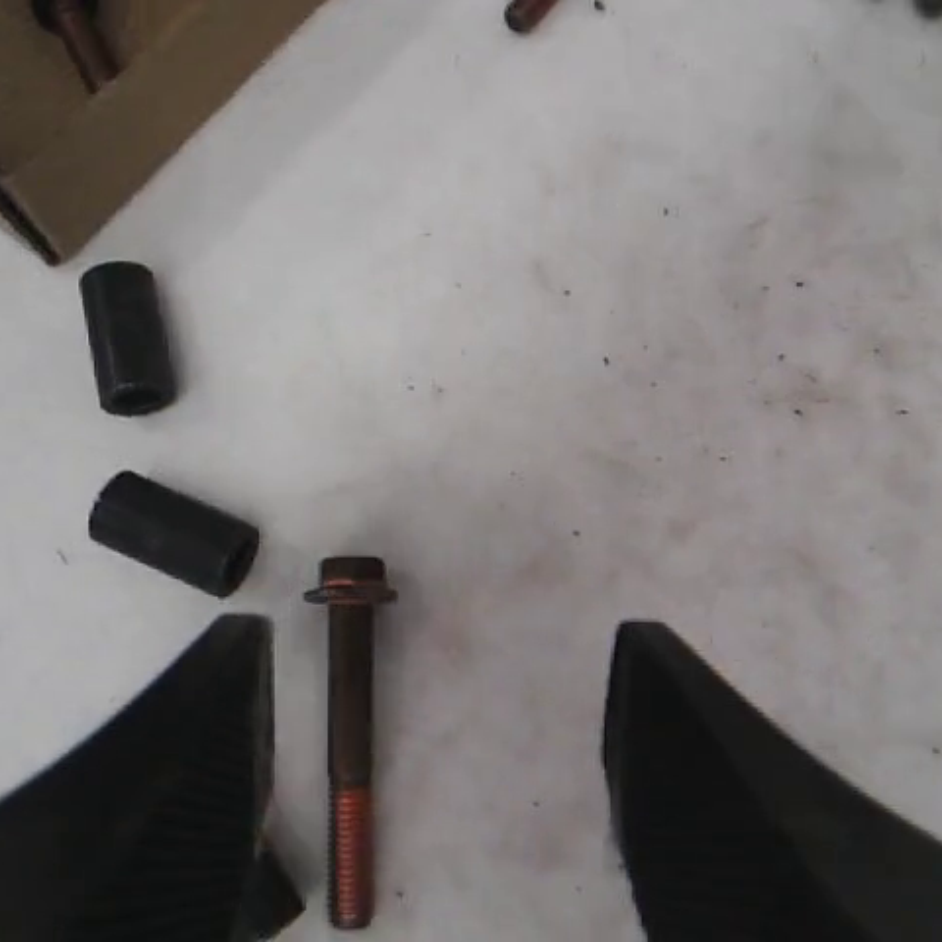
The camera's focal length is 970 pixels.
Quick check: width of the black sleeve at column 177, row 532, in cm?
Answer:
1.7 cm.
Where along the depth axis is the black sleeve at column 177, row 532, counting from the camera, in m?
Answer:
0.212 m.
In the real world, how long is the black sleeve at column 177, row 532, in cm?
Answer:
3.7 cm.
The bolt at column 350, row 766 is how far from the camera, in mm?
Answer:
200 mm.
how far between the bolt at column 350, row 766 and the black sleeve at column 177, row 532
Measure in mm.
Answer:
62 mm.
